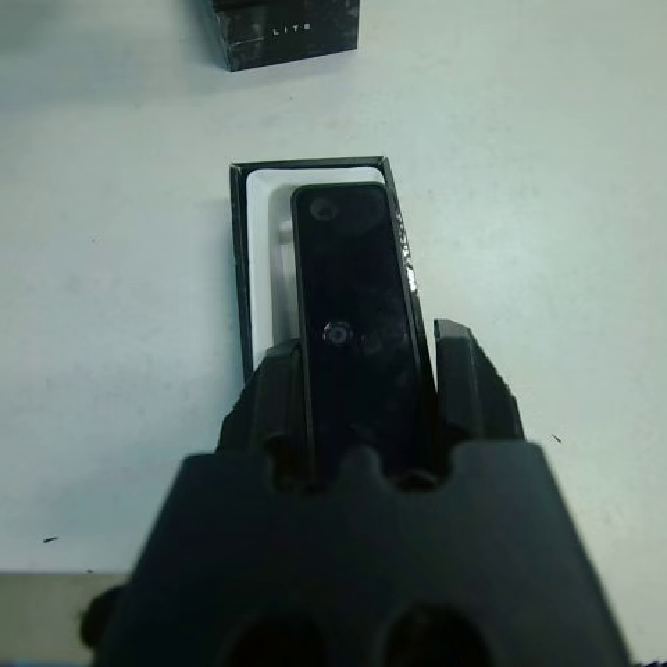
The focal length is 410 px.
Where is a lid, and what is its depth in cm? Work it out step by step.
Pixel: (288, 32)
Opposite edges: (206, 36), (357, 36)
Size in the image = 357 - 206 = 151 px
Real size: about 6.1 cm
Distance = focal length * real size / size in the image = 410 * 6.1 / 151 = 16.6 cm
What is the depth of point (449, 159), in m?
0.16
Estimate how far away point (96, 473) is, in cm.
11.7
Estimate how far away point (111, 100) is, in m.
0.15
